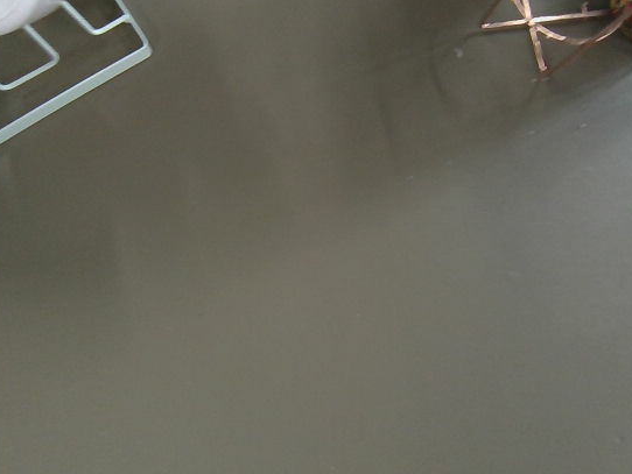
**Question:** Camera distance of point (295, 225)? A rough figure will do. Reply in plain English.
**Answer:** Approximately 15 in.

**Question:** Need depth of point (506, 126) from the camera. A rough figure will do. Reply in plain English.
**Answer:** The camera is 16 in from point (506, 126).

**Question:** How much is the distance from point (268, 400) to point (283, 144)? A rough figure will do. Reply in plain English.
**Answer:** Roughly 7 in.

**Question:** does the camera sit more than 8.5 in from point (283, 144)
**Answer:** yep

